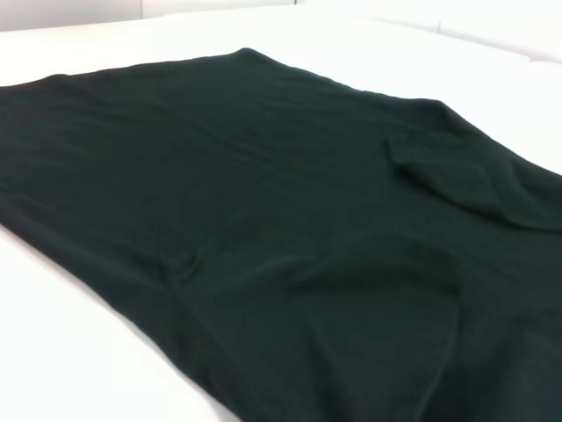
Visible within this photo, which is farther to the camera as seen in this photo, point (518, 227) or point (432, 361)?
point (518, 227)

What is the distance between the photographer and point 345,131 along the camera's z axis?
58.7 cm

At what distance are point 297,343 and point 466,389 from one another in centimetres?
9.1

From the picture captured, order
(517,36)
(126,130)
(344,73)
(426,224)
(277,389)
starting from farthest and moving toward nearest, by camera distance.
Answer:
(517,36) → (344,73) → (126,130) → (426,224) → (277,389)

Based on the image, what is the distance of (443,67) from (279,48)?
0.269 m

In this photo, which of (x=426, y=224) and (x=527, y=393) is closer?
(x=527, y=393)

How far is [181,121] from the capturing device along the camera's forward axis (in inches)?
22.89

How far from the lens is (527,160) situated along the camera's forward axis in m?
0.537

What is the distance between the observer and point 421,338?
0.311 metres

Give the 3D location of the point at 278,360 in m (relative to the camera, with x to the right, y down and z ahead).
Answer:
(0.002, 0.079, 0.288)

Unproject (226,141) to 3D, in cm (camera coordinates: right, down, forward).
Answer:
(-5.0, -7.4, 54.5)

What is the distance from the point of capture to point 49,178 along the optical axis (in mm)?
455

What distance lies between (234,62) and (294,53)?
140 mm

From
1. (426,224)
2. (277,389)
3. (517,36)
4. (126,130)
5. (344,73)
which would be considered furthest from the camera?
(517,36)

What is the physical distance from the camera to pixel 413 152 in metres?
0.540

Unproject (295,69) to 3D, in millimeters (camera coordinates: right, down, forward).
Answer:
(29, -211, 777)

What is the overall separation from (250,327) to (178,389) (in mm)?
57

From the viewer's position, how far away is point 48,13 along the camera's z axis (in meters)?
0.935

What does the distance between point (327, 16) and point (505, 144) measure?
70.1 centimetres

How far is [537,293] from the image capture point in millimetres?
357

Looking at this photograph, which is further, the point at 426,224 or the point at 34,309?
the point at 426,224

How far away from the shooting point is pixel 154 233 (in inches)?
15.46

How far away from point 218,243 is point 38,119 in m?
0.295
